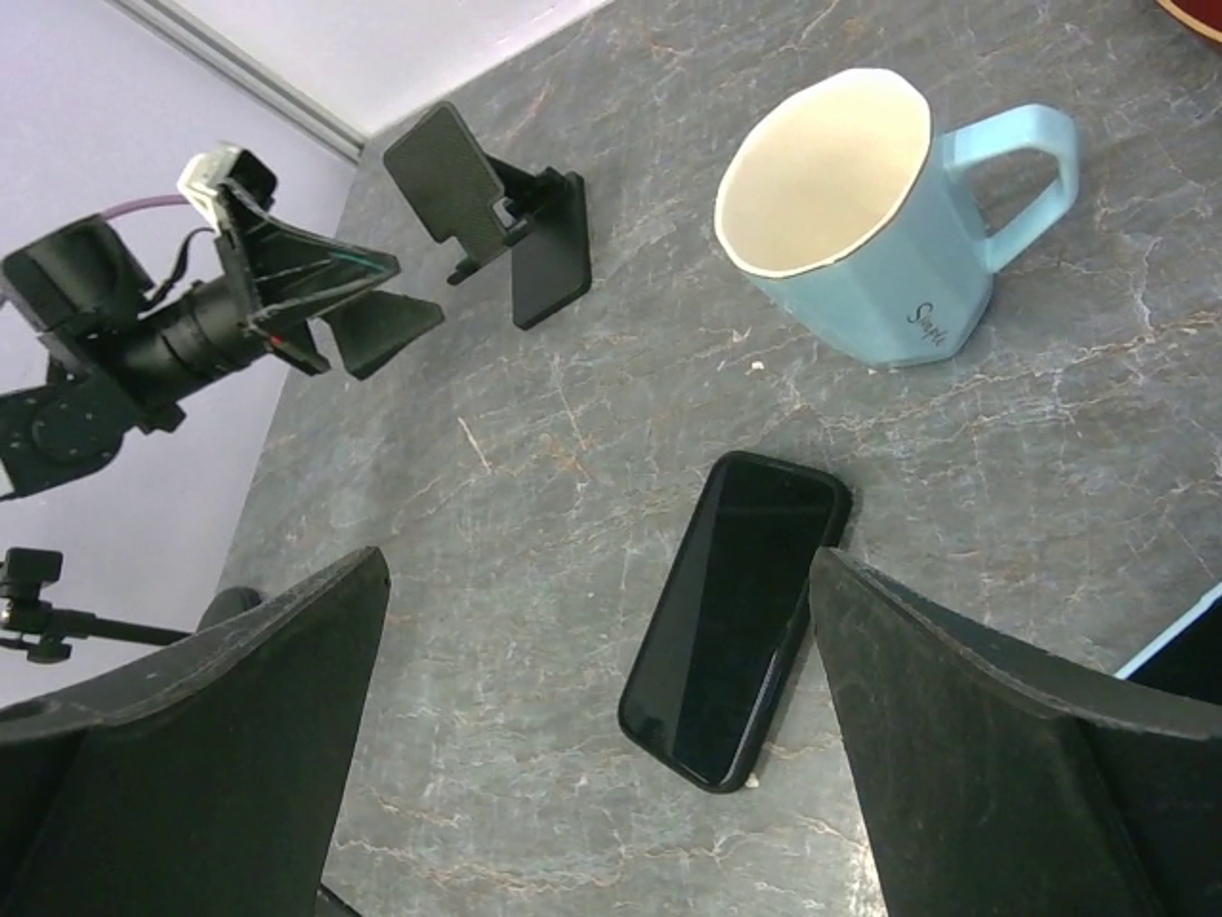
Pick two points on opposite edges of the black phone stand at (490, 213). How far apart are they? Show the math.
Actual span ≈ 15.3 cm
Endpoints: (390, 148), (590, 278)
Span in pixels = √((590 − 390)² + (278 − 148)²) = 239 px
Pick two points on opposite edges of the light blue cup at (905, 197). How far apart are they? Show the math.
Actual span ≈ 10.6 cm
Endpoints: (783, 102), (998, 269)
Span in pixels = √((998 − 783)² + (269 − 102)²) = 272 px
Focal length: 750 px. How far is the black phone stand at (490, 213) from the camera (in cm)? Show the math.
Depth = focal length × actual span ÷ span in pixels = 750 × 15.3 ÷ 239 = 48.0 cm
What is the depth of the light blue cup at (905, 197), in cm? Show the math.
Depth = focal length × actual span ÷ span in pixels = 750 × 10.6 ÷ 272 = 29.2 cm
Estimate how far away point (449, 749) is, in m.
0.46
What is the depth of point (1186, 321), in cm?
27.2
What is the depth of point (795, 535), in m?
0.34
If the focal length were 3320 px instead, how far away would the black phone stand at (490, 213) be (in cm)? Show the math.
Depth = focal length × actual span ÷ span in pixels = 3320 × 15.3 ÷ 239 = 212.5 cm
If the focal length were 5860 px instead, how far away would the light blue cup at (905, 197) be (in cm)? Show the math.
Depth = focal length × actual span ÷ span in pixels = 5860 × 10.6 ÷ 272 = 228.4 cm
